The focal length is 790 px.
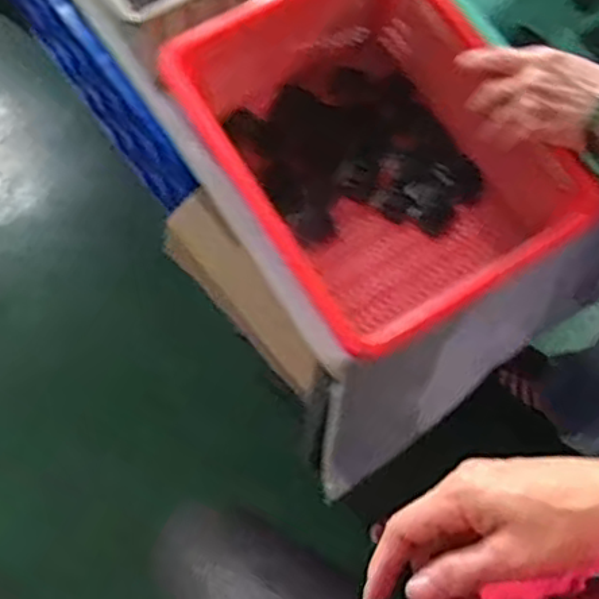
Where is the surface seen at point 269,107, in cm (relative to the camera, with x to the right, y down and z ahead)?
(-2.8, -18.0, 72.7)

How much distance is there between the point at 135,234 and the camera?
1.437m

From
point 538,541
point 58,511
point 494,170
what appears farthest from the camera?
point 58,511

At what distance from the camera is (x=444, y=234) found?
2.299 ft

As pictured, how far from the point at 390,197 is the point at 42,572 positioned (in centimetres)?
93.2

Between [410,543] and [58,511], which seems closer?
[410,543]

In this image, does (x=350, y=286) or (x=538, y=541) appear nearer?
(x=538, y=541)

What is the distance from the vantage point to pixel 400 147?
714 mm

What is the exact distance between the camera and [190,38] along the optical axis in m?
0.635

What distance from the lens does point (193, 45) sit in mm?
636

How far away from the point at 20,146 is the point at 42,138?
0.044 metres

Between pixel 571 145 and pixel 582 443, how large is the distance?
29.47 inches

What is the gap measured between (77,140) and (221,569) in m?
1.099

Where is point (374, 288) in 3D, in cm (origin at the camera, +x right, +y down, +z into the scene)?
(6.4, -1.0, 67.4)

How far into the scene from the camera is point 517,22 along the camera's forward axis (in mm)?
763

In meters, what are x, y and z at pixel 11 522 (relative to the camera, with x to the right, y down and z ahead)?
(-0.471, 0.364, 1.303)

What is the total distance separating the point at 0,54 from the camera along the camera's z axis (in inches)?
62.42

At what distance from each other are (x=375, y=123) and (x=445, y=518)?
1.385ft

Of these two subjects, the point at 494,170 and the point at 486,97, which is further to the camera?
the point at 494,170

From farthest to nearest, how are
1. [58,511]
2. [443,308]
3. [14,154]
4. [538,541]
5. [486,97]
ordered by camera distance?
1. [14,154]
2. [58,511]
3. [486,97]
4. [443,308]
5. [538,541]

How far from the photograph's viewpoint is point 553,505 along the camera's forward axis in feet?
1.214

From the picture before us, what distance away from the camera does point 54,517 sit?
4.295 ft

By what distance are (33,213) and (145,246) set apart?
0.707ft
